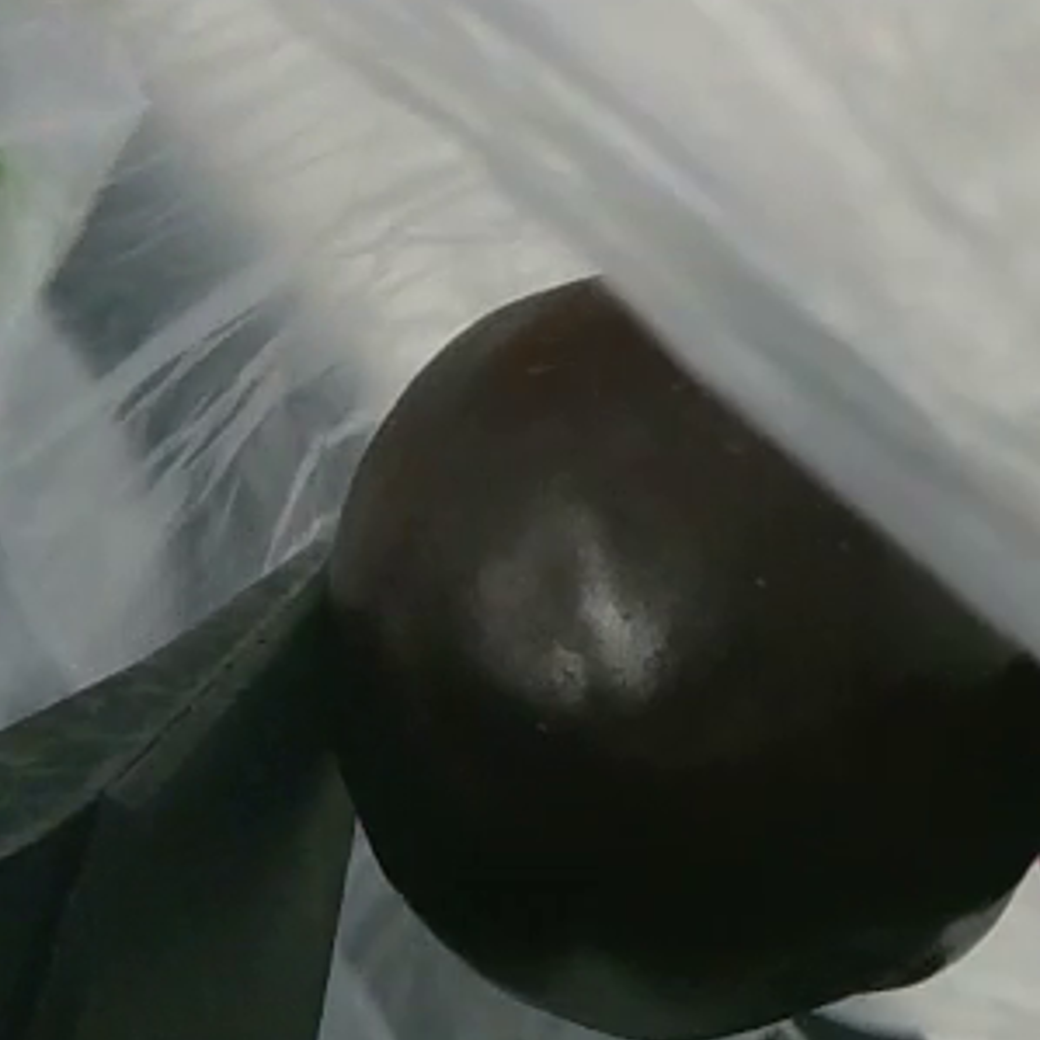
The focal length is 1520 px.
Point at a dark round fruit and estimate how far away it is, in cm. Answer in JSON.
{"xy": [655, 638], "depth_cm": 11.1}
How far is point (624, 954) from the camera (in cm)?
11.5
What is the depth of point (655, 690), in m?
0.111
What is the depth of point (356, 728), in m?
0.123
